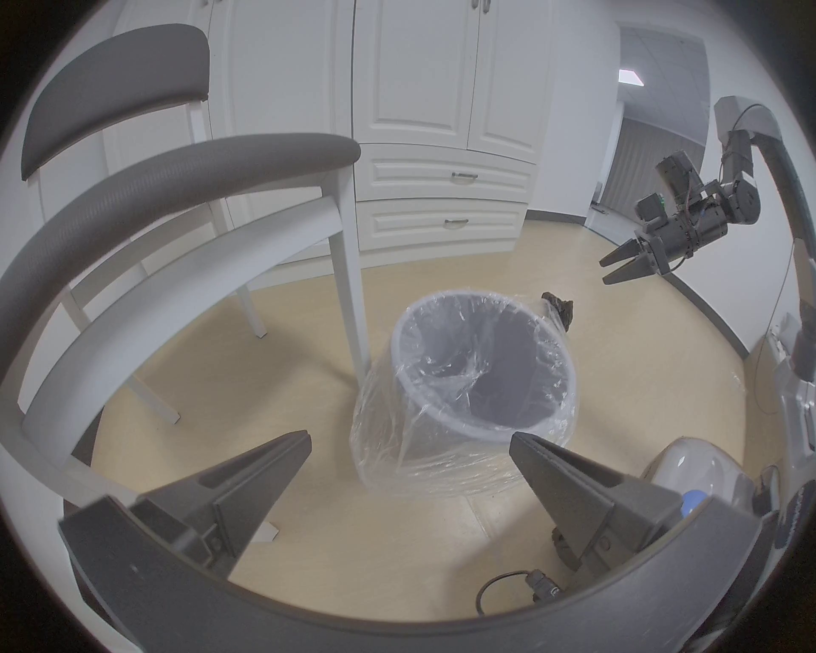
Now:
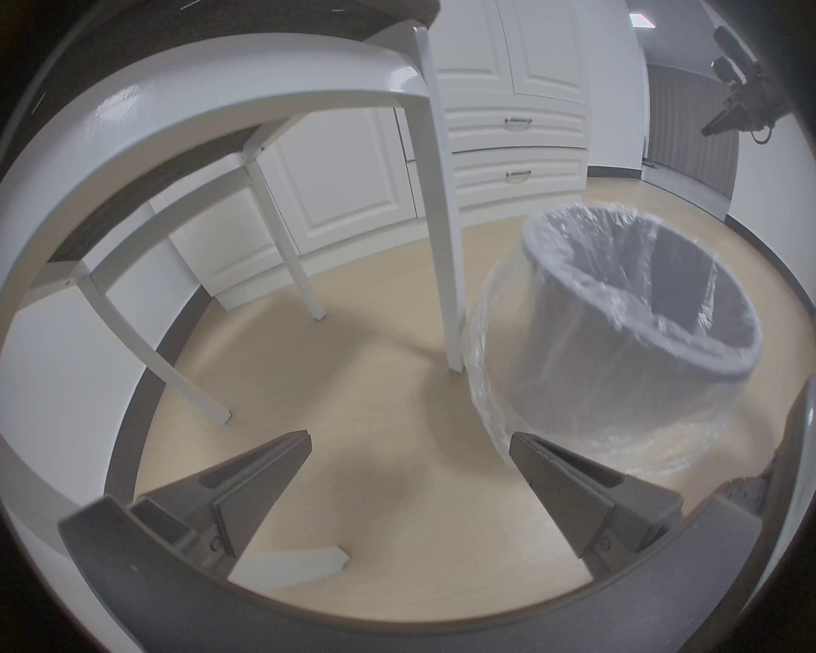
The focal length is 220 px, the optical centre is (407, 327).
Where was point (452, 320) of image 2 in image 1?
[359, 362]
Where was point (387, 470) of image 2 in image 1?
[307, 468]
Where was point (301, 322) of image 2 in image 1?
[244, 336]
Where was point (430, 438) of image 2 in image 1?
[340, 445]
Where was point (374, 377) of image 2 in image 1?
[302, 395]
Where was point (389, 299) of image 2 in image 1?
[322, 327]
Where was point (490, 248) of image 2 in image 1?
[417, 287]
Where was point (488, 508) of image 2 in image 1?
[378, 499]
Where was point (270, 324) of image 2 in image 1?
[215, 334]
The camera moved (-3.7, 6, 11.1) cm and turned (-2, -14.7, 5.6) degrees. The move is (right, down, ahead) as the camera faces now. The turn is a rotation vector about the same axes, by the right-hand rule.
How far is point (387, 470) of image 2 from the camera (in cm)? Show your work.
In image 1: (307, 468)
Lens distortion: too large to triangulate
Estimated depth ~ 26.5 cm
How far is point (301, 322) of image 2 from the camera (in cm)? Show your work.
In image 1: (244, 336)
Lens distortion: too large to triangulate
Estimated depth ~ 55.2 cm
